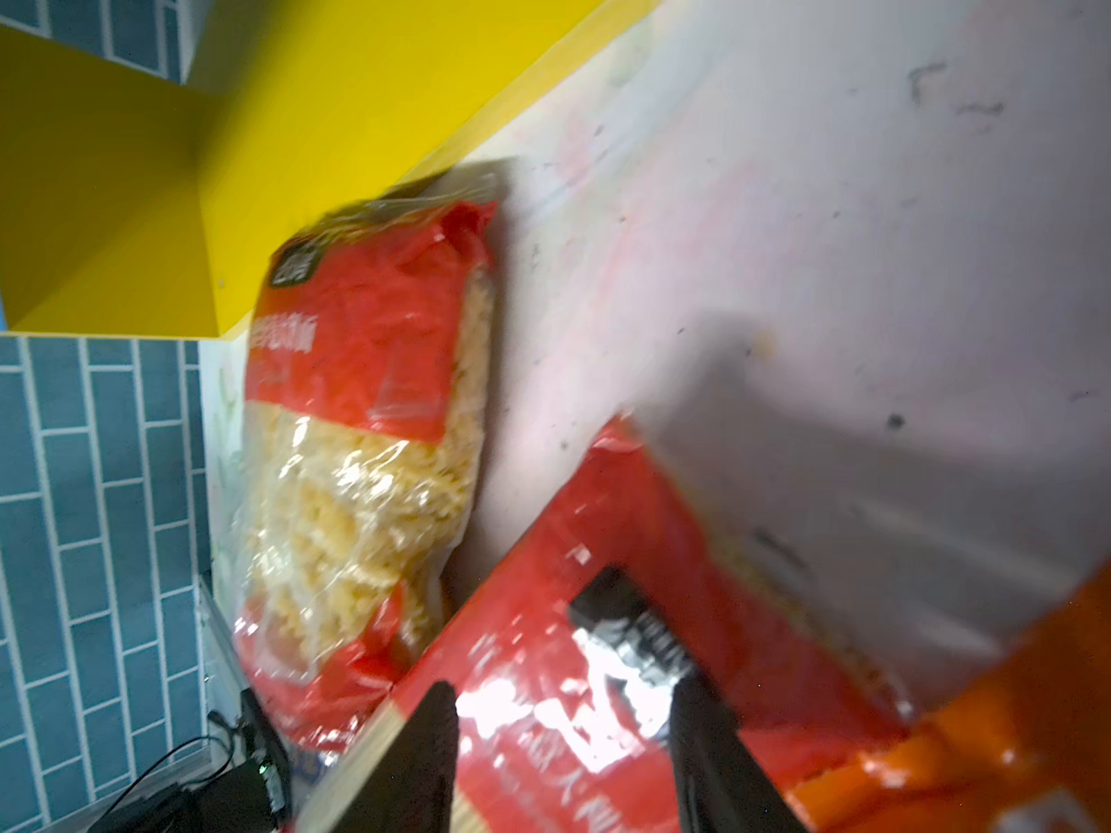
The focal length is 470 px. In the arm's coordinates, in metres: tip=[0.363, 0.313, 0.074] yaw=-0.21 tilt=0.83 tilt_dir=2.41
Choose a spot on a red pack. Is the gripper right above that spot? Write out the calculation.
Red pack: at (511, 670)
Going straight down, the gripper lands at: (610, 661)
Gap right in the picture ≈ -0.027 m
Gap up in the picture ≈ -0.010 m
Picture right, in the arm's axes = (cos(yaw), sin(yaw)) = (cos(-0.21), sin(-0.21)) = (0.978, -0.208)
Picture up, in the arm's axes = (-sin(yaw), cos(yaw)) = (0.208, 0.978)
Move = gap right × picture right + gap up × picture up = -0.027 × (0.978, -0.208) + (-0.010) × (0.208, 0.978) = (-0.028, -0.004) m
Goal = tip + move = (0.363, 0.313) + (-0.028, -0.004) = (0.335, 0.309) m
Length of the move = √((-0.028)² + (-0.004)²) = 0.028 m
Lined up (within 0.02 m)? 0.028 ≥ 0.02, so no
